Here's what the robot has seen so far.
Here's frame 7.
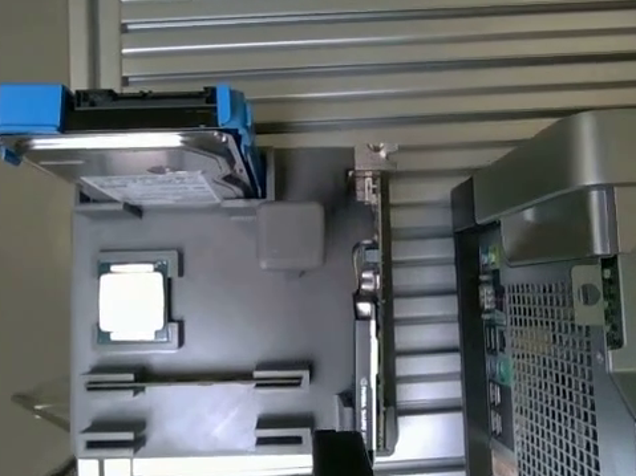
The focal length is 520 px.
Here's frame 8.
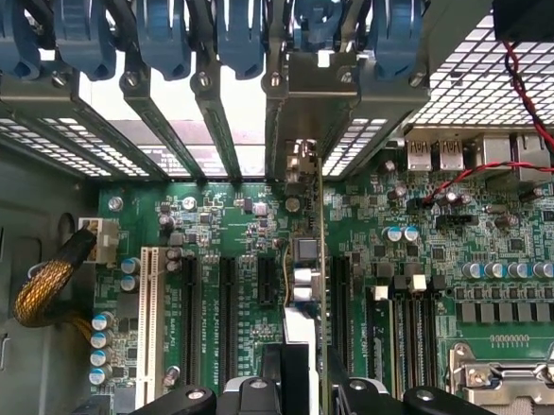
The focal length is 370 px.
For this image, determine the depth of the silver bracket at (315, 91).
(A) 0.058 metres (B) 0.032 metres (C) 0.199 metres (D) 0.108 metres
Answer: (D) 0.108 metres
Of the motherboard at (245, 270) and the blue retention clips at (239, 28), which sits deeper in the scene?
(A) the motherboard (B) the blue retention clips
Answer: (A) the motherboard
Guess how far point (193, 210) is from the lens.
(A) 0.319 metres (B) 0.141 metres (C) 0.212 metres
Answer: (C) 0.212 metres
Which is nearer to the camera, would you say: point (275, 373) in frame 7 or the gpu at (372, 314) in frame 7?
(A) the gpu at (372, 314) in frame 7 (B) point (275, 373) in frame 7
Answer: (A) the gpu at (372, 314) in frame 7
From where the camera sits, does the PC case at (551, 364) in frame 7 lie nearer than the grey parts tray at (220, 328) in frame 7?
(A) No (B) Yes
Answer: (B) Yes
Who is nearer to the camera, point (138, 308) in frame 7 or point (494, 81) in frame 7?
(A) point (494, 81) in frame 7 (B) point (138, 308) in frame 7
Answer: (B) point (138, 308) in frame 7
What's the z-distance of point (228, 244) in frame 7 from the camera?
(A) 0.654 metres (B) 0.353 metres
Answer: (B) 0.353 metres
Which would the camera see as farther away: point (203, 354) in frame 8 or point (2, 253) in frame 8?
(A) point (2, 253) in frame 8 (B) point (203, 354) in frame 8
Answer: (B) point (203, 354) in frame 8
